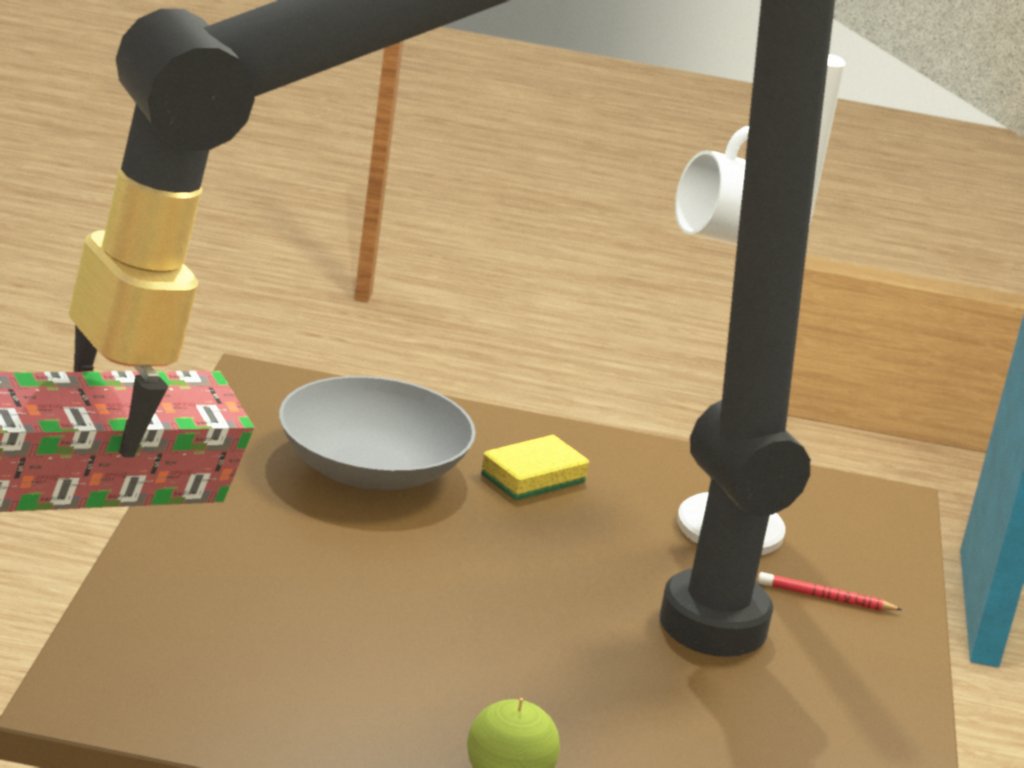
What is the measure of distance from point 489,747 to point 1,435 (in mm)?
428

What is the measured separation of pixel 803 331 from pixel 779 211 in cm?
268.8

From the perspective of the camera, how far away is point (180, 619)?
5.897 feet

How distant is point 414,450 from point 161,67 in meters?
0.753

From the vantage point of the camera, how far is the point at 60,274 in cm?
454.7

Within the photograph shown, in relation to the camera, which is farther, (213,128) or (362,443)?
(362,443)

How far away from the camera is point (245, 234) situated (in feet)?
15.953

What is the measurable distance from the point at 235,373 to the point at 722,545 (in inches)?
23.55

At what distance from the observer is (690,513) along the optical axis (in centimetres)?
204.6

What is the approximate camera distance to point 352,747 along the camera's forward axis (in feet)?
5.498

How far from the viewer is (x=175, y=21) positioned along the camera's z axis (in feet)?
4.750

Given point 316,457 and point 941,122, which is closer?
point 316,457

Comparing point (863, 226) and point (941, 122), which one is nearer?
point (863, 226)

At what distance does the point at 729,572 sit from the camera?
184.3 cm

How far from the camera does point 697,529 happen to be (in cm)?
202.1

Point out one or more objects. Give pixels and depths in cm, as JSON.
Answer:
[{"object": "sponge", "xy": [534, 467], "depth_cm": 206.0}, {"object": "pen", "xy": [825, 592], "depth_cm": 196.5}]

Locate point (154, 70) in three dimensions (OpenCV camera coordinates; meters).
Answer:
(-0.228, -0.200, 1.409)

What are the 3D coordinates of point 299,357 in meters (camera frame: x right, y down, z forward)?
(-0.420, -0.052, 4.361)
